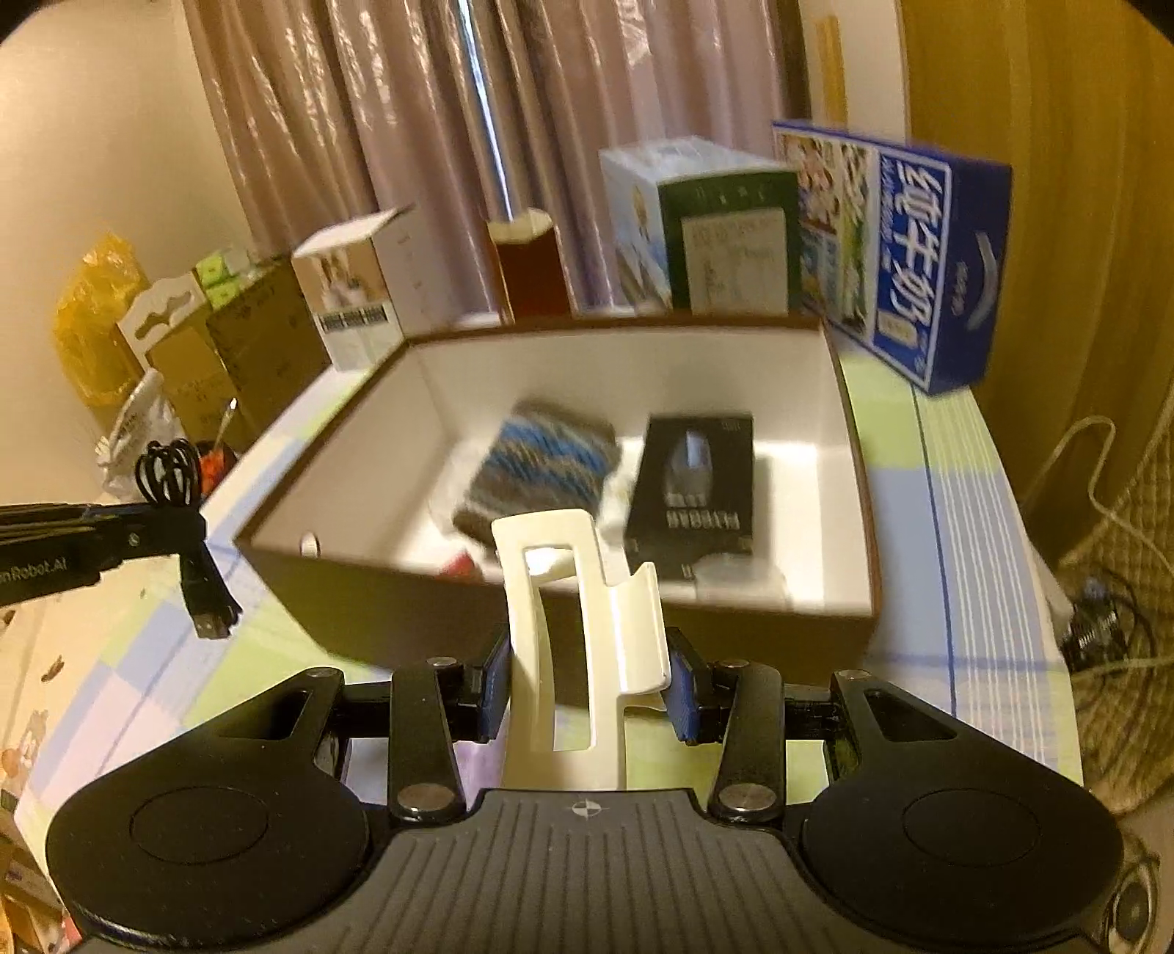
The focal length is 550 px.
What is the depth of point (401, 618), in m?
0.268
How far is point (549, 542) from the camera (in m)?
0.146
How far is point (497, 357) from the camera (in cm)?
43.0
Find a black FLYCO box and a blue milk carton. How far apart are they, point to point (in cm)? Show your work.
Black FLYCO box: pixel (695, 485), depth ≈ 34.4 cm
Blue milk carton: pixel (902, 249), depth ≈ 38.9 cm
Gap across the image ≈ 30.2 cm
Depth gap = 38.9 - 34.4 = 4.5 cm
Distance = sqrt(gap across the image^2 + depth gap^2) = sqrt(30.2^2 + 4.5^2) = 30.5 cm
